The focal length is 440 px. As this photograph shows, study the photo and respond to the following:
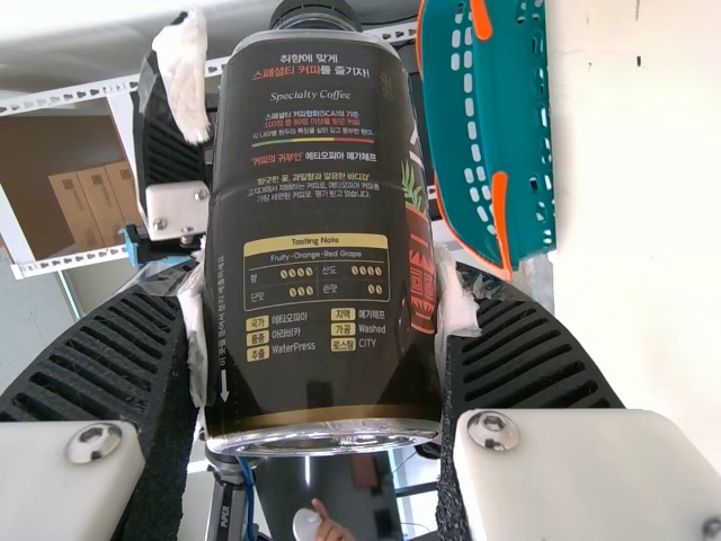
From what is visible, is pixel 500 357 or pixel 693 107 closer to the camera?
pixel 500 357

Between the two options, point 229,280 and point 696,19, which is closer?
point 229,280

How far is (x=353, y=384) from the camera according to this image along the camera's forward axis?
0.285ft

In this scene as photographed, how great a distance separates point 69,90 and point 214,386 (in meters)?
1.13

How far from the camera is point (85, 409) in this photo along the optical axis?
7.3cm

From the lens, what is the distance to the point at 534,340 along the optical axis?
0.282 ft

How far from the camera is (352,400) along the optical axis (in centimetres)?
8.6

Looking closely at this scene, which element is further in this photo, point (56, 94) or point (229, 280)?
point (56, 94)

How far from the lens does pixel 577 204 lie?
0.41m

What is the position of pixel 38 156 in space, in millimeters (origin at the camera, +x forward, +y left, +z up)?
(1131, 834, 295)

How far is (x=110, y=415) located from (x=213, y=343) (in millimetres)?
26

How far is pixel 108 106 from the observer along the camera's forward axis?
975 millimetres

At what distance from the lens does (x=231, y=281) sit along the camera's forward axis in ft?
0.31

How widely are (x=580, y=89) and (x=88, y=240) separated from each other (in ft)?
3.76

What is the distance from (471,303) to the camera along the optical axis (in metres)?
0.10

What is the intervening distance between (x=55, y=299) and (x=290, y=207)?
9.258 ft

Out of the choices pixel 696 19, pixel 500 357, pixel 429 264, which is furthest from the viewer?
pixel 696 19

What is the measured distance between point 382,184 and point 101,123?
1.62 m

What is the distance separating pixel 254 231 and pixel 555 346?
0.07 m

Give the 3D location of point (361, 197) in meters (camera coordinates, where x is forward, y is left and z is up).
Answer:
(0.098, 0.000, 0.016)

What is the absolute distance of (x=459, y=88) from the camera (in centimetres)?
62.7

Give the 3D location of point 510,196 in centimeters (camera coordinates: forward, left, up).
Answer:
(44.7, -15.1, 7.4)

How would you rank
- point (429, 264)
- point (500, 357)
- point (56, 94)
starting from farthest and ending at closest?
point (56, 94) → point (429, 264) → point (500, 357)
